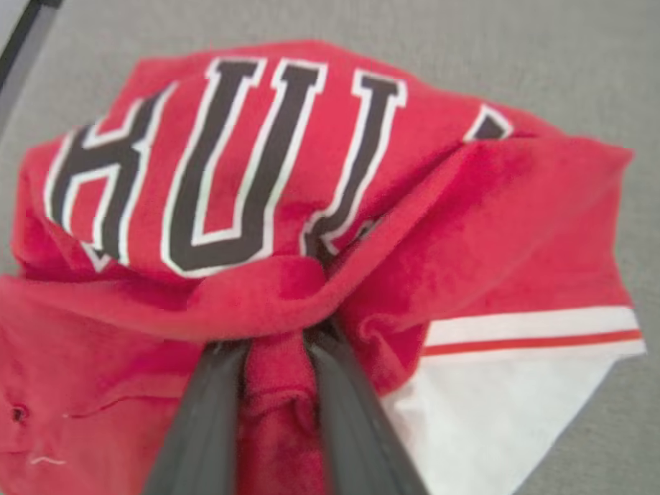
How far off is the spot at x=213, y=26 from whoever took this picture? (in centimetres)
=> around 21cm
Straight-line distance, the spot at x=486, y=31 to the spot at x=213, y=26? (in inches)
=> around 7in
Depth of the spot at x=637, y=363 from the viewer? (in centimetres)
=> around 20cm
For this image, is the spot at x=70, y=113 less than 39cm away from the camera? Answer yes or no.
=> yes
